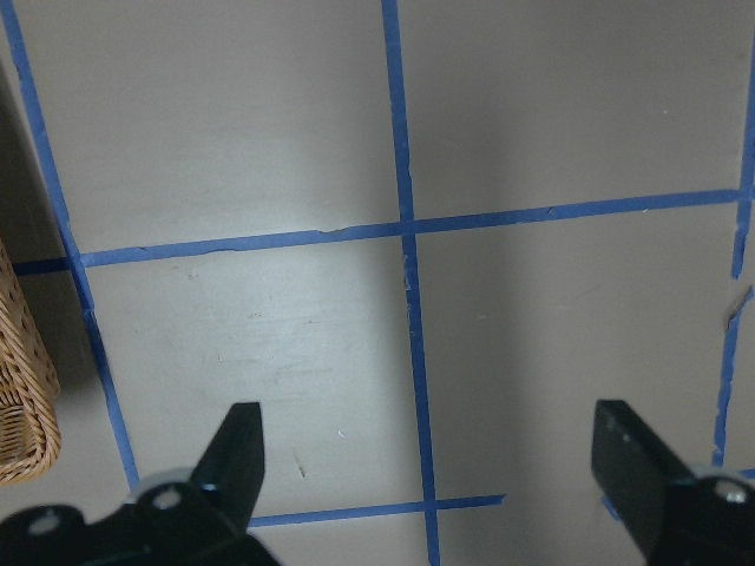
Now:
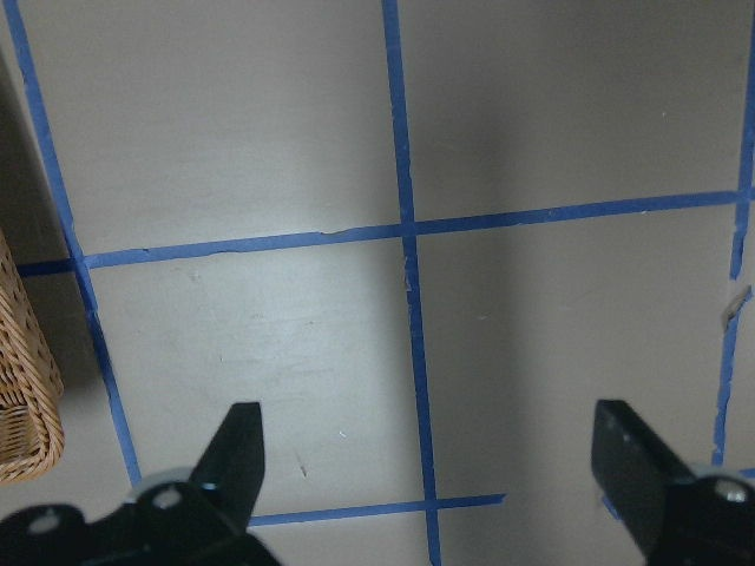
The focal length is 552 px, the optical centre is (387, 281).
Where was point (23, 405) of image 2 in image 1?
[19, 405]
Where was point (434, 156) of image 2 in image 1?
[434, 154]
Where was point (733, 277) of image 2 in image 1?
[734, 277]
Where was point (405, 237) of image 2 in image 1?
[404, 236]
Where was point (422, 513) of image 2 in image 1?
[421, 514]
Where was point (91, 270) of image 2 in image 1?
[87, 269]
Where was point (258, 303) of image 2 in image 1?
[256, 302]
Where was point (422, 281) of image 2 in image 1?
[422, 280]
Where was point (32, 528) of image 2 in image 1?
on the gripper
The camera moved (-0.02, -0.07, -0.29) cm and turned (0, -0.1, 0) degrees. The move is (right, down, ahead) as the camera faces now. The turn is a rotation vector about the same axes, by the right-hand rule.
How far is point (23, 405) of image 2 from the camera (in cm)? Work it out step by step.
In image 1: (19, 405)
Lens distortion: small
Without the rotation = (19, 405) rotated by (0, 0.1, 0) degrees = (20, 405)
Disparity in x = 20 - 23 = -3 px, too small to triangulate
Depth ≈ 41.6 cm
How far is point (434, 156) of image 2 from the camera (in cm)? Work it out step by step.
In image 1: (434, 154)
Lens distortion: small
Without the rotation = (434, 154) rotated by (0, 0.1, 0) degrees = (435, 154)
Disparity in y = 154 - 156 = -2 px, too small to triangulate
Depth ≈ 37.8 cm
